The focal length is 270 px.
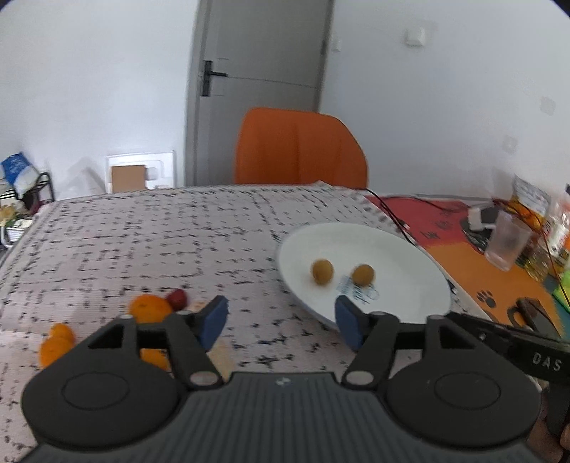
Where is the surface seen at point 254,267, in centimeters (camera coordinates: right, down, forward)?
(-3.4, 3.5, 31.3)

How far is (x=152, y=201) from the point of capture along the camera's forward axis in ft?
1.425

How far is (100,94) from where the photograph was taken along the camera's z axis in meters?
1.148

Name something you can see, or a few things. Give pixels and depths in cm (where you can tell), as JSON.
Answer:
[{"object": "small red fruit", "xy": [176, 297], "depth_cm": 23.0}, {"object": "white plate", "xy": [402, 263], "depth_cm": 32.6}, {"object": "clear plastic cup", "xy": [505, 242]}, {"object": "orange paw-print mat", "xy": [474, 271], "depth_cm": 38.2}, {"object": "orange chair", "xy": [299, 146], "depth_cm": 82.9}]

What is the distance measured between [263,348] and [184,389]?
172 mm

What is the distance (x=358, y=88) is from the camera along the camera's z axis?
125.0 centimetres

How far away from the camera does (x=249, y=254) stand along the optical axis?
0.333 meters

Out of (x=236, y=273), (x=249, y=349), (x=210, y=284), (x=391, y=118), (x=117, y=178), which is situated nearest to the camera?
(x=249, y=349)

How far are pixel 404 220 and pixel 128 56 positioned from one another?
1.668m

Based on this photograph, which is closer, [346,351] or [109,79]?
[346,351]

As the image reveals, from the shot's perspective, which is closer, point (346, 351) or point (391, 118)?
point (346, 351)

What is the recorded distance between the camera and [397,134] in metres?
1.052

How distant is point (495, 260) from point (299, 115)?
2.382 feet

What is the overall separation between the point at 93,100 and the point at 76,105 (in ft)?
0.415

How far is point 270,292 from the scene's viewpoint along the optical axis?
0.924ft

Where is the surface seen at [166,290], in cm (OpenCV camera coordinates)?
(-12.3, 5.6, 25.7)

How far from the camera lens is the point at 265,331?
0.773 feet

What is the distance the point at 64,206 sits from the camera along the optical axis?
1.249 ft
